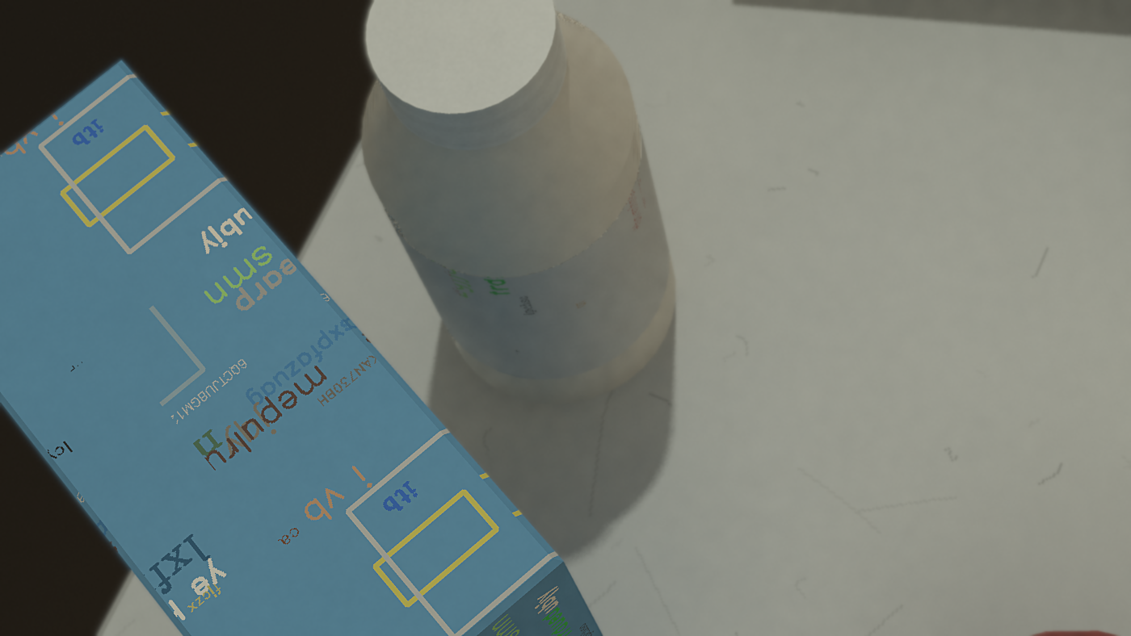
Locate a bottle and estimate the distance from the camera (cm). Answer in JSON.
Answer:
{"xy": [519, 191], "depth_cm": 35.7}

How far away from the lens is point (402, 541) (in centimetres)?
24.1

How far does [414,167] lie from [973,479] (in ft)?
0.432

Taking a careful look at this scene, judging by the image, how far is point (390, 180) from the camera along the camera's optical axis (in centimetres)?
36.6

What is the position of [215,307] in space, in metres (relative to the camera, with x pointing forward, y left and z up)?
(0.255, 0.041, 0.001)

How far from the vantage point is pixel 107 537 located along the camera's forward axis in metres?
0.247

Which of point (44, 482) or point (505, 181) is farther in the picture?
point (44, 482)

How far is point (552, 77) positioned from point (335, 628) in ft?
0.422

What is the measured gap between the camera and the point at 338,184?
0.463 m

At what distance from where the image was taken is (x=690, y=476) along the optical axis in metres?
0.428

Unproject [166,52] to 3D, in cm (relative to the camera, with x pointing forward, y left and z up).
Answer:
(77.6, 14.1, 9.4)

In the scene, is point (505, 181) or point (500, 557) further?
point (505, 181)

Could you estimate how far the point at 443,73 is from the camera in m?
0.339

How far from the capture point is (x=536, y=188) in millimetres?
357

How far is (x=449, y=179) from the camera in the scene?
1.166 feet

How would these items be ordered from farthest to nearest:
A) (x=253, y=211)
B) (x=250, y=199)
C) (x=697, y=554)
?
(x=250, y=199), (x=697, y=554), (x=253, y=211)

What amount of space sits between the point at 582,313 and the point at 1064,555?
0.335ft

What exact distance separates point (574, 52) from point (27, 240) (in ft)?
0.400
